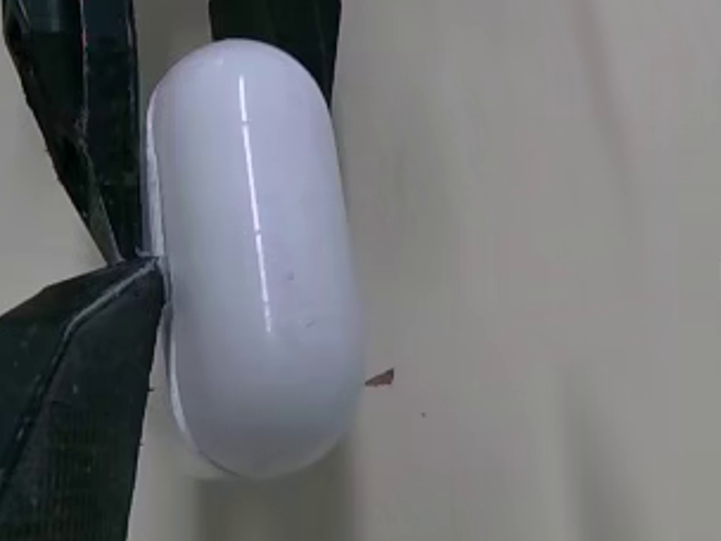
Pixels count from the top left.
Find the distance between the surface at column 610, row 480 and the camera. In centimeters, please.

19 cm

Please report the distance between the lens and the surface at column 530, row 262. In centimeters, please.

21 cm

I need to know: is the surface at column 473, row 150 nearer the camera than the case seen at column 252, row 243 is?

no

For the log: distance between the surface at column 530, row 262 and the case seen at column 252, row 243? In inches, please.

5 in

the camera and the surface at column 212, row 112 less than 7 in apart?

yes

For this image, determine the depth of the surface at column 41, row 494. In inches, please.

3 in

